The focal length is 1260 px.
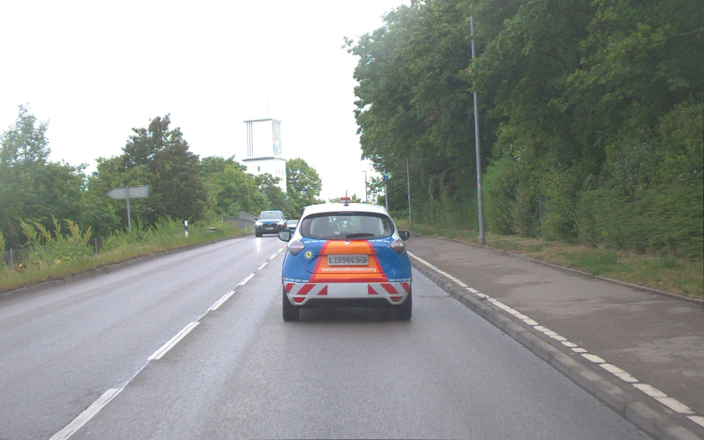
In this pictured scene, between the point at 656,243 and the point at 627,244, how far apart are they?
1.88 m

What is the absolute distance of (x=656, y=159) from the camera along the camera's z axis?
2606cm

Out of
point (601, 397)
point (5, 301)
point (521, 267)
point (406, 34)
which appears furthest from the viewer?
point (406, 34)

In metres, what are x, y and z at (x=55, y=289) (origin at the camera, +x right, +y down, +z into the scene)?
(-5.61, 1.41, 23.97)

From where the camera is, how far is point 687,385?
376 inches

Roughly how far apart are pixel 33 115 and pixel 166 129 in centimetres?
1044

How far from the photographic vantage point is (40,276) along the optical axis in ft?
79.4

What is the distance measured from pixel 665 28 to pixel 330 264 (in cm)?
1303

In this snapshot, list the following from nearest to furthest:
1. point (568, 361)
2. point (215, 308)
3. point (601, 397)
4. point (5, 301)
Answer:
point (601, 397)
point (568, 361)
point (215, 308)
point (5, 301)

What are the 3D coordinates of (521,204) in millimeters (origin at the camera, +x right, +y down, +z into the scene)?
(5546, -370, 40547)

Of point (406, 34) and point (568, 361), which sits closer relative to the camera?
point (568, 361)

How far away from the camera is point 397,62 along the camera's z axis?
6051cm

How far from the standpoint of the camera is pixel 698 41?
26.6m

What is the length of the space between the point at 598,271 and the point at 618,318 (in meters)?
7.19

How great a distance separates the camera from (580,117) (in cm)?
3530

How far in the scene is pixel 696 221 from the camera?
22.2 meters

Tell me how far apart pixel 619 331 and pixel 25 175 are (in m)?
43.7

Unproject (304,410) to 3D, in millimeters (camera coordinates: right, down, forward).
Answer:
(-337, 1441, 9373)

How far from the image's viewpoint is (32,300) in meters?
21.3

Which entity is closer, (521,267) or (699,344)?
(699,344)

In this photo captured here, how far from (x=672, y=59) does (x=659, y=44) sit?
3587mm

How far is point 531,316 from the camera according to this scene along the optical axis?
15.6 meters

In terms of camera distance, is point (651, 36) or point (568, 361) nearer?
point (568, 361)
